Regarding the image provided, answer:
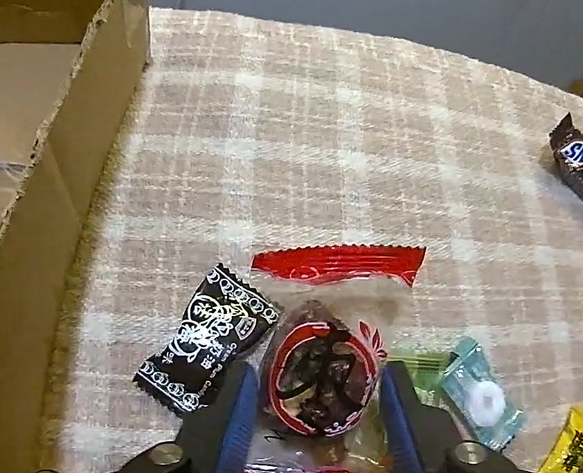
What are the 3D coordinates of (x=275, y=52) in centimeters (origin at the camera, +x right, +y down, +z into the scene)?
(-0.9, -9.2, 20.0)

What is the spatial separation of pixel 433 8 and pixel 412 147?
1.806 ft

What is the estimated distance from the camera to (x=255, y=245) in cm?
15.6

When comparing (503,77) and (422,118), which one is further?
(503,77)

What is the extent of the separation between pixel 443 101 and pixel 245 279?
0.466 feet

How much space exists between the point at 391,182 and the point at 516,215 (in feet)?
0.221

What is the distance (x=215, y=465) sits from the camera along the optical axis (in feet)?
0.242

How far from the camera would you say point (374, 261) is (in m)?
0.130

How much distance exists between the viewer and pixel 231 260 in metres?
0.152

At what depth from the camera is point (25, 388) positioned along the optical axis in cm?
10.0

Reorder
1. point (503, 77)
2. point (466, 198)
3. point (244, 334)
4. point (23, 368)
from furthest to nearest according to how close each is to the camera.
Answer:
point (503, 77) > point (466, 198) > point (244, 334) > point (23, 368)

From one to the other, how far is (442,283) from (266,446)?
0.308 ft

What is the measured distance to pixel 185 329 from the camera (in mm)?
131

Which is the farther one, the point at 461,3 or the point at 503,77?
the point at 461,3

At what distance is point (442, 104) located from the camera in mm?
207

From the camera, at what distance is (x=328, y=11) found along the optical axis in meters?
0.611

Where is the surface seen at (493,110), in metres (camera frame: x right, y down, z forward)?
(0.112, -0.073, 0.215)

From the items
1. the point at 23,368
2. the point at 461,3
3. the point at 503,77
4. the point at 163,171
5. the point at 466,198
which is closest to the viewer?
the point at 23,368

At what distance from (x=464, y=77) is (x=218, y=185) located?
0.159m

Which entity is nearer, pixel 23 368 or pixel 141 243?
pixel 23 368

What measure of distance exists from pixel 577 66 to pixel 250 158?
83.5 cm

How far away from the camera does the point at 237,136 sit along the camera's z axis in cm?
17.5

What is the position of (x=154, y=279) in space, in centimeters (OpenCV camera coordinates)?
(-4.8, 1.4, 14.5)
